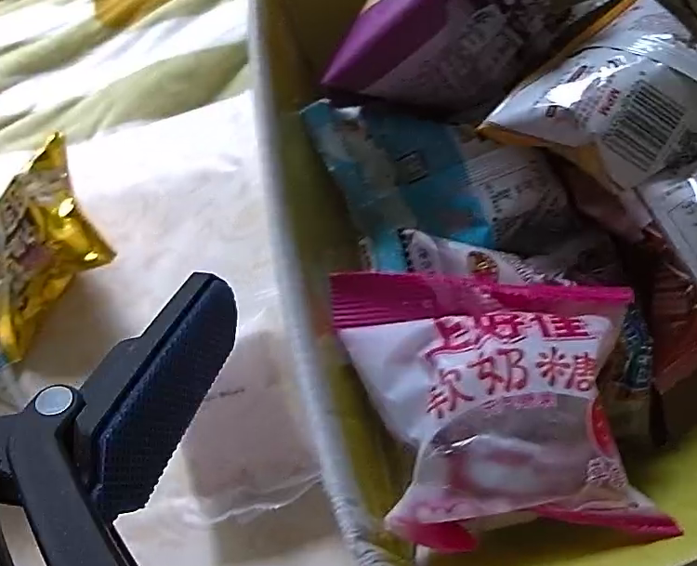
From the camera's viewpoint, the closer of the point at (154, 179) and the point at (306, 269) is the point at (306, 269).
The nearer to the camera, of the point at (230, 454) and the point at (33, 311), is the point at (230, 454).
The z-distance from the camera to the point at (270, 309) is 284 mm.
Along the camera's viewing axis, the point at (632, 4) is 192 mm out.
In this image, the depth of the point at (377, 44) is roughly 218 mm.
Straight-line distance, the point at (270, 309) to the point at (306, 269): 104 mm.
